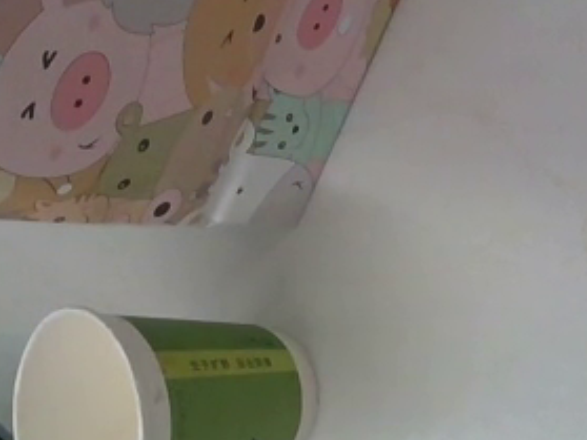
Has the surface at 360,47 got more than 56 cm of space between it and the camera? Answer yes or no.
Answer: no
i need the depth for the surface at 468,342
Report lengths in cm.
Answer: 33.0 cm
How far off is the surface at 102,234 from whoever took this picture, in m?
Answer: 0.500 m
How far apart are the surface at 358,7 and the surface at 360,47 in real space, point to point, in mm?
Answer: 21 mm
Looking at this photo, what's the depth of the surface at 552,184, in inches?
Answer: 12.2 in
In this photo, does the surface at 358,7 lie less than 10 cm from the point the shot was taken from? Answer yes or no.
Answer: no
